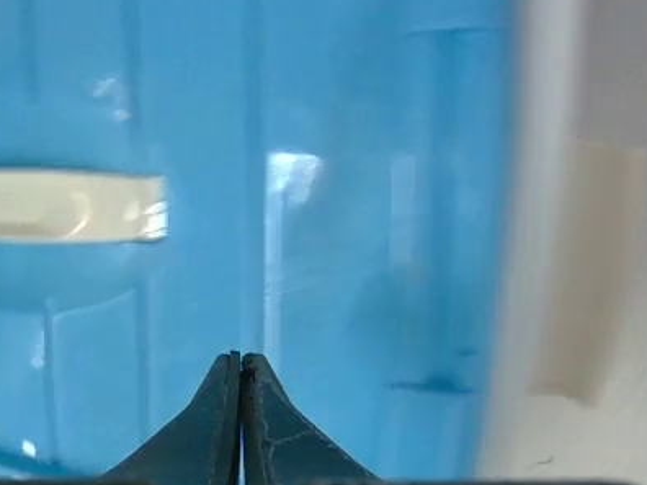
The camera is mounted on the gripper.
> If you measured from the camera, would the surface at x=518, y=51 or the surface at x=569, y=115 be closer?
The surface at x=518, y=51
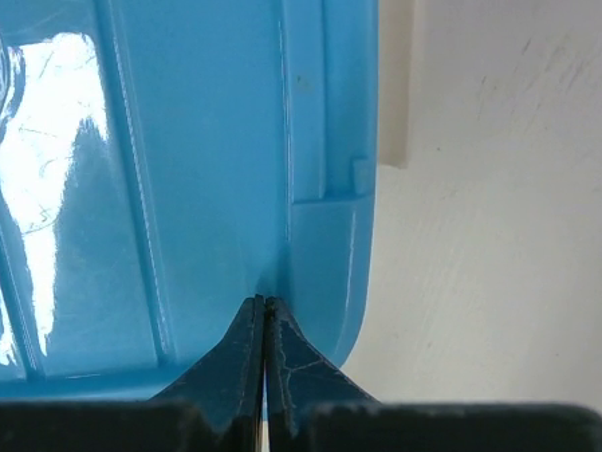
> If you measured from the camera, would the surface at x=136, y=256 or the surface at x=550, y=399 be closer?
The surface at x=136, y=256
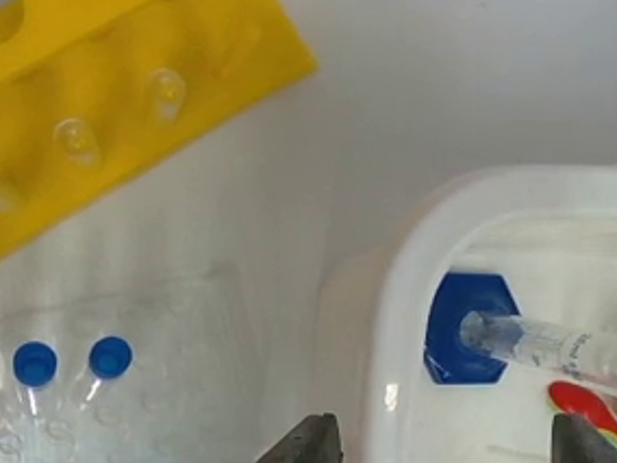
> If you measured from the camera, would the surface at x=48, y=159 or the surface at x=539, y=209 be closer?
The surface at x=539, y=209
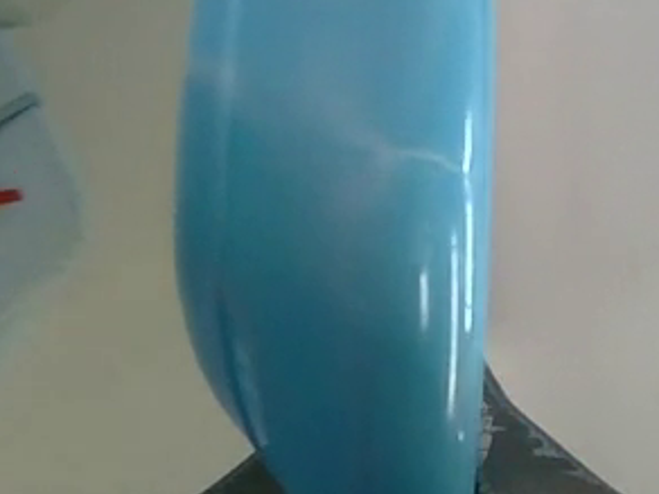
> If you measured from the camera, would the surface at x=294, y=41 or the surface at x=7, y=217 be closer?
The surface at x=294, y=41
